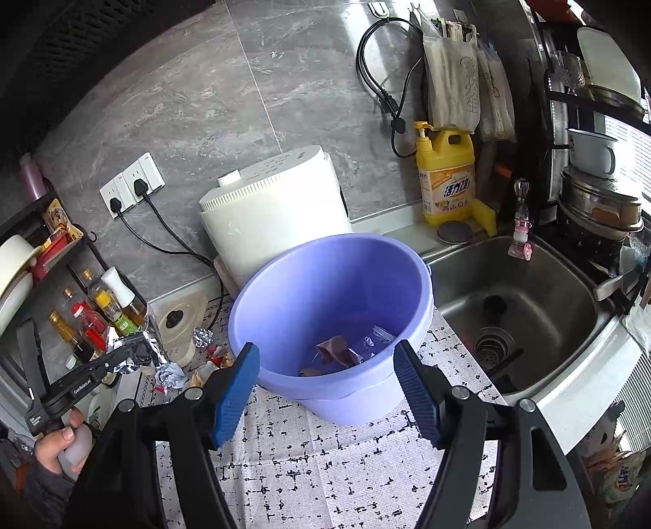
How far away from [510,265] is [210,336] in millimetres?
675

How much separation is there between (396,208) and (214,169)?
421 millimetres

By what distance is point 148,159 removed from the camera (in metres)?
0.386

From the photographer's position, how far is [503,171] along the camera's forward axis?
461mm

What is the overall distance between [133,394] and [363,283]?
1.805ft

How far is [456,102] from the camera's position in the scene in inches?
14.16

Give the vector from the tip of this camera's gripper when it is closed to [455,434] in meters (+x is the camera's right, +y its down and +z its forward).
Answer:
(0.037, 0.008, -0.074)

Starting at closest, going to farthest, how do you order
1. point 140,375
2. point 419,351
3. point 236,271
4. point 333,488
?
point 333,488
point 419,351
point 236,271
point 140,375

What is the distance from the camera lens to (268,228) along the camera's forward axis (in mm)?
300

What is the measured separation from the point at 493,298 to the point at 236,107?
0.686 metres

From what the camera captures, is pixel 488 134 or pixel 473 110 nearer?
pixel 473 110

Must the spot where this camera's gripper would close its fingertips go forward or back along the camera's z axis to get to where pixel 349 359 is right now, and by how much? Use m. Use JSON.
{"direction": "forward", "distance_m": 0.165}

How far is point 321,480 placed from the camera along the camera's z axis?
22.4 centimetres

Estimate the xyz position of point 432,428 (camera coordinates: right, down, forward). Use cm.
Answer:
(3.5, 4.9, 6.5)

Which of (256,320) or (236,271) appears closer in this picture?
(256,320)

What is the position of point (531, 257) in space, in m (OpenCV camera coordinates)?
(0.463, -0.049, 0.417)

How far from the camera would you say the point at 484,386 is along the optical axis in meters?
0.248

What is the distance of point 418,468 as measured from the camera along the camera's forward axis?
20.5cm

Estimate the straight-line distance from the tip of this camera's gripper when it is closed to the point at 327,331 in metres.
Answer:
0.239

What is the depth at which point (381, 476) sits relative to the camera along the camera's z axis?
211 mm

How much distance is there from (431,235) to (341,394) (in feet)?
1.513

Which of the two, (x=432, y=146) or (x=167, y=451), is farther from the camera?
(x=432, y=146)

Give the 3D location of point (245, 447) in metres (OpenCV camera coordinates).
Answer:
(-0.112, 0.234, 0.278)

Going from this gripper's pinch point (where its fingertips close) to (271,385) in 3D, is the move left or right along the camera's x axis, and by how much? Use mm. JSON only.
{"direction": "left", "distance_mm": 40}

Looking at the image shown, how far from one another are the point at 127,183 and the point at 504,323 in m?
0.912

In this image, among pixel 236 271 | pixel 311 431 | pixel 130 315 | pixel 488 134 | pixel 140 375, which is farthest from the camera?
pixel 130 315

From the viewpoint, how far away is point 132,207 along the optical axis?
0.438 meters
